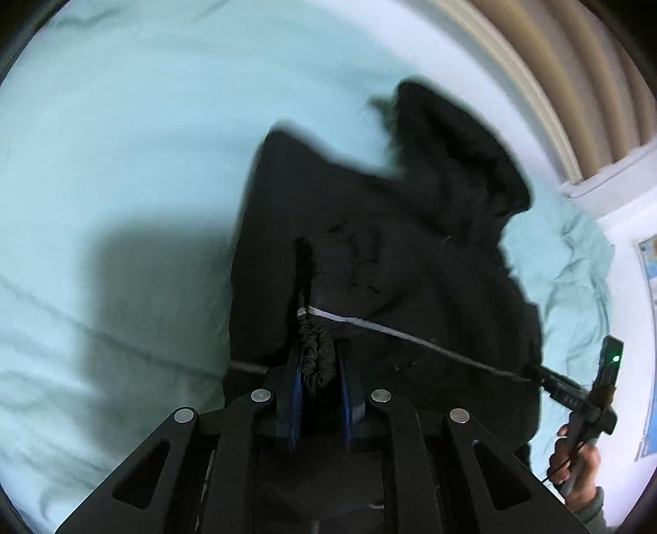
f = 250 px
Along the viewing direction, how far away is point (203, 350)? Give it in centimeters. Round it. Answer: About 12 cm
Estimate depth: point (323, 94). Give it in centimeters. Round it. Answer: About 22 cm
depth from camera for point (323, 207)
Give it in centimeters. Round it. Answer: About 16 cm
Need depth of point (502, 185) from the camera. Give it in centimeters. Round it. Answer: About 32 cm
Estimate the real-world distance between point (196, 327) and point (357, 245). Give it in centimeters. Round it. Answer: About 11 cm
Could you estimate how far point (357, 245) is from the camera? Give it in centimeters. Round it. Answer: About 16 cm
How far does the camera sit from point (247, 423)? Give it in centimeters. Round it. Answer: About 6 cm
